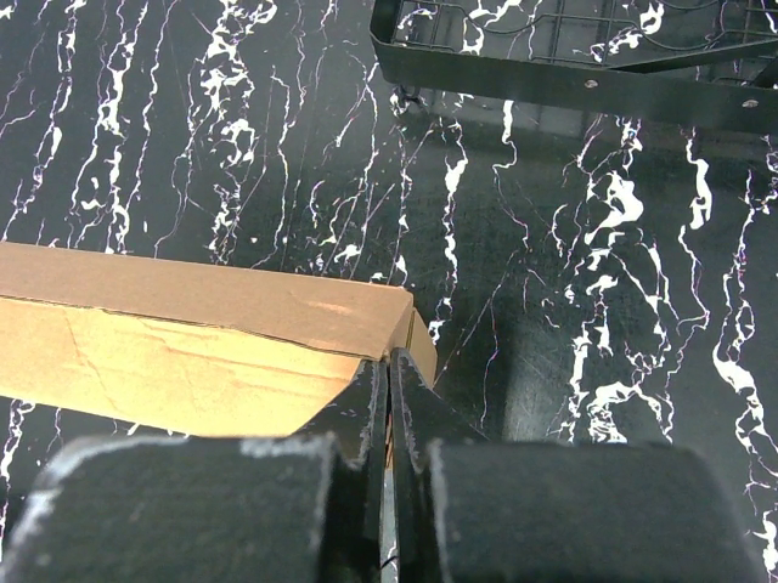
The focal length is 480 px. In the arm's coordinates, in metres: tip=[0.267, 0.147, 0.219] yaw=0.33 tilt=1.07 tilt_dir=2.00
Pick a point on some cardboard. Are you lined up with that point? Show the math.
Cardboard: at (196, 349)
Going straight down, the gripper lands at: (388, 358)
Error right in the picture ≈ -0.070 m
Error up in the picture ≈ 0.006 m
Picture right, in the arm's axes = (cos(yaw), sin(yaw)) = (cos(0.33), sin(0.33)) = (0.946, 0.324)
Picture up, in the arm's axes = (-sin(yaw), cos(yaw)) = (-0.324, 0.946)
Move = error right × picture right + error up × picture up = -0.070 × (0.946, 0.324) + 0.006 × (-0.324, 0.946) = (-0.068, -0.017) m
Goal = tip + move = (0.267, 0.147) + (-0.068, -0.017) = (0.199, 0.130) m
Distance to move = √((-0.068)² + (-0.017)²) = 0.070 m
Lined up (within 0.02 m)? 0.070 ≥ 0.02, so no
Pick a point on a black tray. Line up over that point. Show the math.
Black tray: at (709, 85)
Going straight down, the gripper lands at: (388, 358)
Error right in the picture ≈ 0.171 m
Error up in the picture ≈ 0.168 m
Picture right, in the arm's axes = (cos(yaw), sin(yaw)) = (cos(0.33), sin(0.33)) = (0.946, 0.324)
Picture up, in the arm's axes = (-sin(yaw), cos(yaw)) = (-0.324, 0.946)
Move = error right × picture right + error up × picture up = 0.171 × (0.946, 0.324) + 0.168 × (-0.324, 0.946) = (0.107, 0.214) m
Goal = tip + move = (0.267, 0.147) + (0.107, 0.214) = (0.374, 0.361) m
Distance to move = √(0.107² + 0.214²) = 0.239 m
Lined up before moving (within 0.02 m)? 0.239 ≥ 0.02, so no
